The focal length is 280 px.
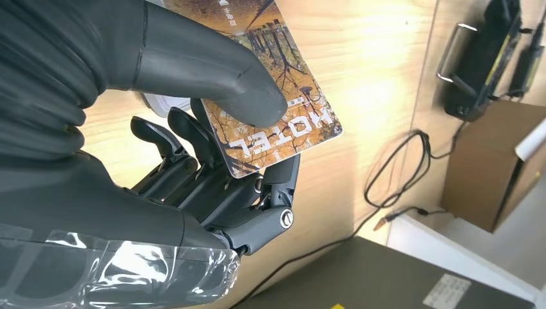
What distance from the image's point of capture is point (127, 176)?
0.259m
